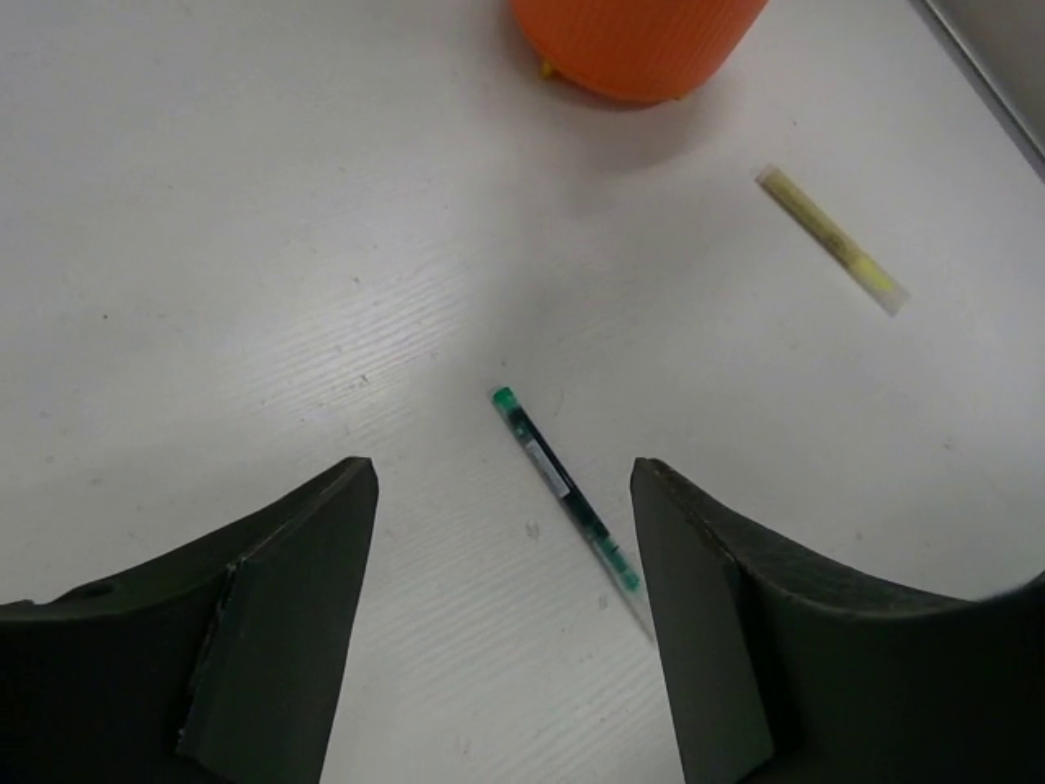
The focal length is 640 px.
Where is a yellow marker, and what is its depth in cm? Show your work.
Pixel: (890, 294)
Edges: (764, 169), (901, 305)
Span in the image = √((901 - 764)² + (305 - 169)²) = 193 px
True span ≈ 12.0 cm
Depth = focal length · true span / span in the image = 640 · 12.0 / 193 = 39.8 cm
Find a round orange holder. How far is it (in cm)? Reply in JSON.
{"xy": [629, 49], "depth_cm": 33.2}
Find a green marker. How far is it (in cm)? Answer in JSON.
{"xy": [596, 534], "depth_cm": 29.6}
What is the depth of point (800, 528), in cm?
32.9
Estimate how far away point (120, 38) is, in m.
0.321
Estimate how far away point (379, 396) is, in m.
0.298
